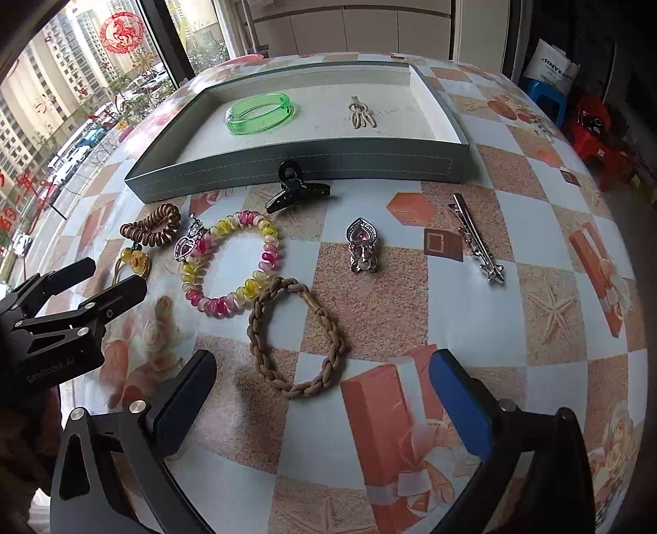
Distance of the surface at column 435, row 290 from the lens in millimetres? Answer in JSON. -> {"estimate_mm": 129}
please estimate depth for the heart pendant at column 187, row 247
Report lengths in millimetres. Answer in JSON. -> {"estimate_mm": 160}
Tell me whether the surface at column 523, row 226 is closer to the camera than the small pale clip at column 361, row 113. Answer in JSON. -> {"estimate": true}
